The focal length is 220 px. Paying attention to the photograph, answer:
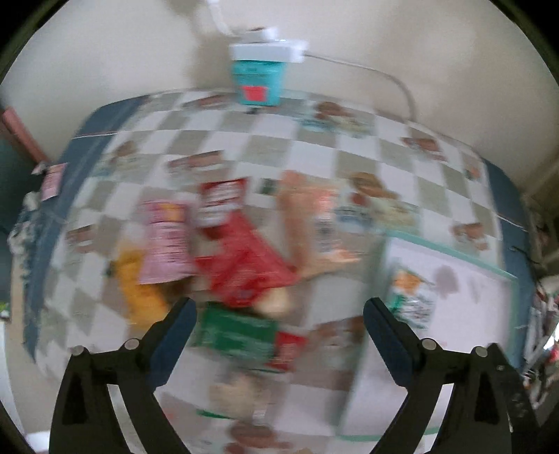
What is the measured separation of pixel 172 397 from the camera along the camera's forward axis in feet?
0.560

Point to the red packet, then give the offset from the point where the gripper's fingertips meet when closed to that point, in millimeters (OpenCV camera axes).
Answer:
(245, 269), offset (-25, -12, 32)

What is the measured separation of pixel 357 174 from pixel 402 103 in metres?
0.225

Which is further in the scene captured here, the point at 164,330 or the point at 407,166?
the point at 407,166

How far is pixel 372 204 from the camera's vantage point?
254 mm

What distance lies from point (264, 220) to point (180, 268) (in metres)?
0.108

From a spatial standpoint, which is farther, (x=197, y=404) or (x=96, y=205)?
(x=96, y=205)

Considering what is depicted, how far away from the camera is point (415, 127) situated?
0.310m

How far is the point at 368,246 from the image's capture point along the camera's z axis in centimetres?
23.5

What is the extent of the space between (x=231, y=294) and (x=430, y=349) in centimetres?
14.7

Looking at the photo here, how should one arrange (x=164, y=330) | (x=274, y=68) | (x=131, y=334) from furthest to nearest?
(x=274, y=68)
(x=131, y=334)
(x=164, y=330)

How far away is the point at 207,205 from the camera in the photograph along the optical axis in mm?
218

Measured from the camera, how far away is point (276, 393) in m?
0.178

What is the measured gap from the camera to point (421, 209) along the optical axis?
25.2cm

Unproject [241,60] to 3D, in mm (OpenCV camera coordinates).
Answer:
(-60, -291, 255)

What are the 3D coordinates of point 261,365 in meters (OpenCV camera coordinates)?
(-0.017, 0.123, 0.186)

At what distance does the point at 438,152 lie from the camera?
294 mm

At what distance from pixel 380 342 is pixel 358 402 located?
154mm
